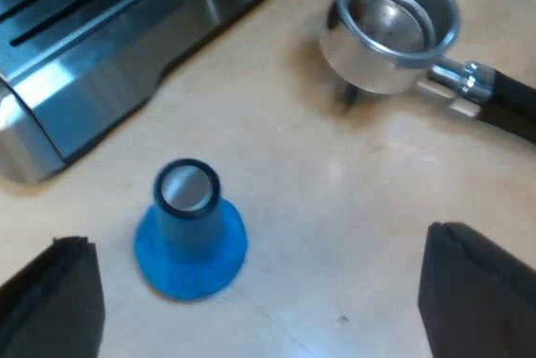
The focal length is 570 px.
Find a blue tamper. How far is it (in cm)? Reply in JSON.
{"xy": [191, 237], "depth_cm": 21.4}
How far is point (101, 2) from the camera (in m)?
0.26
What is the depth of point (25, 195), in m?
0.27
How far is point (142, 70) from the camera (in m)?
0.27
